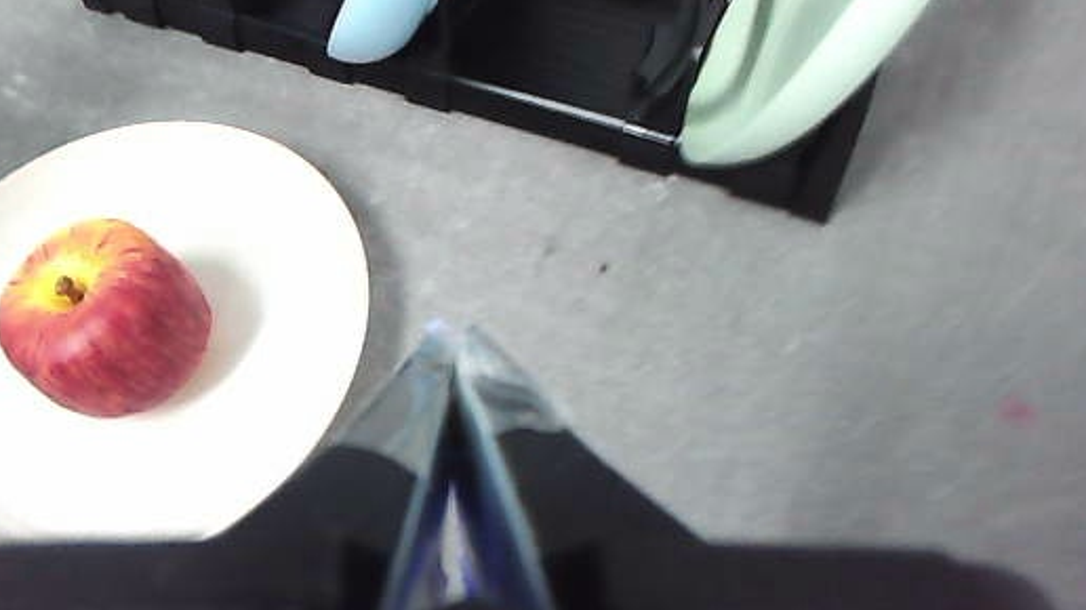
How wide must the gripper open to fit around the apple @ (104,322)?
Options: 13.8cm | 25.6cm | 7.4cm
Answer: 7.4cm
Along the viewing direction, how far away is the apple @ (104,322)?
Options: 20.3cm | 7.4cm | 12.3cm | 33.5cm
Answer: 33.5cm
